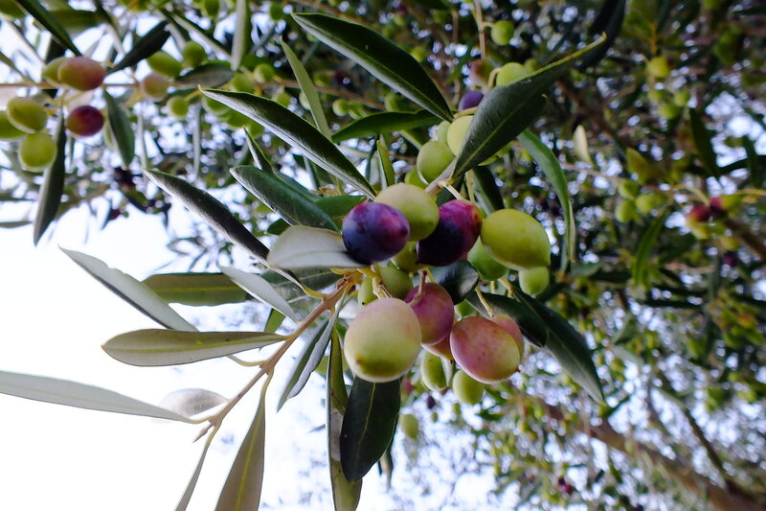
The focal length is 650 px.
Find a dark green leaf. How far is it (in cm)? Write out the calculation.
Location: (295, 134)
Edge pixels: (205, 90), (373, 192)
Size in pixels = √((373 − 205)² + (192 − 90)²) = 197 px
True size ≈ 6.0 cm
Distance = focal length × true size / size in pixels = 650 × 6.0 / 197 = 19.8 cm
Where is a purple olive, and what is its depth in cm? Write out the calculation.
Location: (374, 232)
Edge pixels: (343, 236), (409, 227)
Size in pixels = √((409 − 343)² + (236 − 227)²) = 67 px
True size ≈ 1.6 cm
Distance = focal length × true size / size in pixels = 650 × 1.6 / 67 = 15.5 cm
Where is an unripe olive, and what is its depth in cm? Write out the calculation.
Location: (383, 340)
Edge pixels: (364, 379), (401, 300)
Size in pixels = √((401 − 364)² + (379 − 300)²) = 87 px
True size ≈ 2.1 cm
Distance = focal length × true size / size in pixels = 650 × 2.1 / 87 = 15.7 cm
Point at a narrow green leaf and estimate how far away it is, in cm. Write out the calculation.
Location: (181, 346)
Edge pixels: (104, 350), (282, 338)
Size in pixels = √((282 − 104)² + (350 − 338)²) = 178 px
True size ≈ 5.2 cm
Distance = focal length × true size / size in pixels = 650 × 5.2 / 178 = 19.0 cm
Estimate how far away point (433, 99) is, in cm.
21.6
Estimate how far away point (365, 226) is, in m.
0.157
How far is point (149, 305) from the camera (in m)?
0.198
